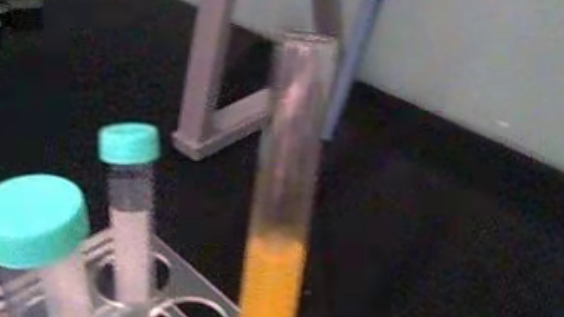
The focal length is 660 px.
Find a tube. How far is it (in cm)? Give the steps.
Pixel: (273, 287)
Edge pixels: (243, 257), (304, 266)
Apparent span = sqrt((304 - 243)^2 + (266 - 257)^2) = 62 px
Real span ≈ 2.0 cm
Depth = focal length * real span / apparent span = 660 * 2.0 / 62 = 21.3 cm
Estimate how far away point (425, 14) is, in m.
0.484
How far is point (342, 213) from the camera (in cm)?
40.6
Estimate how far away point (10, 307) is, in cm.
21.8
